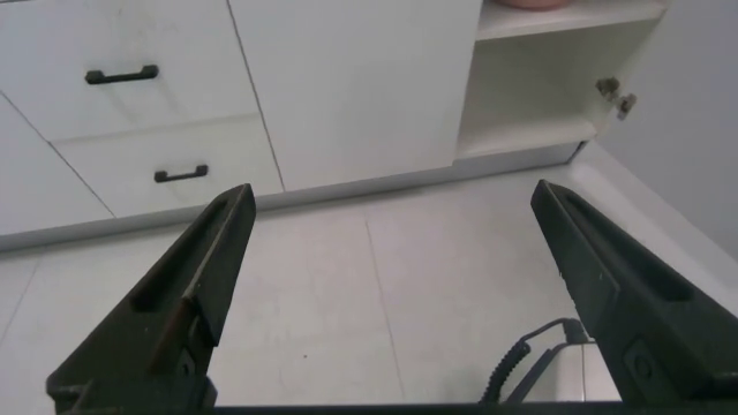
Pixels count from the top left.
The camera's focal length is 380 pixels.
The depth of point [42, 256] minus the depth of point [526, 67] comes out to -21 cm.
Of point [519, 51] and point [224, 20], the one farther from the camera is point [519, 51].
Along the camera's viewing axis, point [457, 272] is 80 cm out.
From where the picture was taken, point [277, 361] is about 70 cm away.
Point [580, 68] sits 89 cm from the camera.
